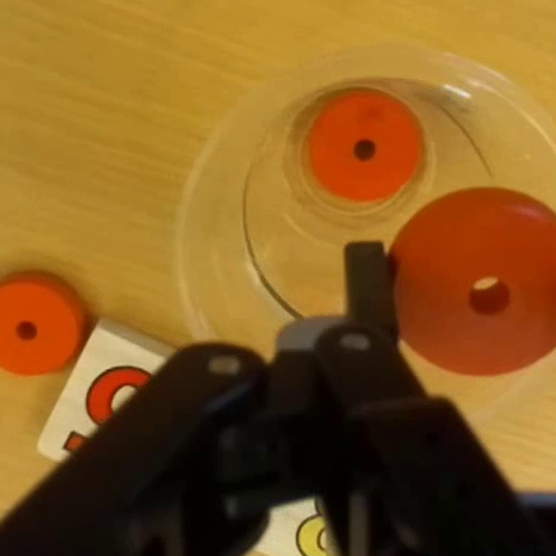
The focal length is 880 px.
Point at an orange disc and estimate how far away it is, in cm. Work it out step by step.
Pixel: (485, 248)
Endpoints: (479, 189), (497, 374)
Span in pixels = sqrt((497 - 479)^2 + (374 - 189)^2) = 186 px
Real span ≈ 3.5 cm
Depth = focal length * real span / span in pixels = 880 * 3.5 / 186 = 16.6 cm
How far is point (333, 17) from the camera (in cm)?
29.0
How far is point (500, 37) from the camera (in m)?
0.293
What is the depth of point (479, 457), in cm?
9.4
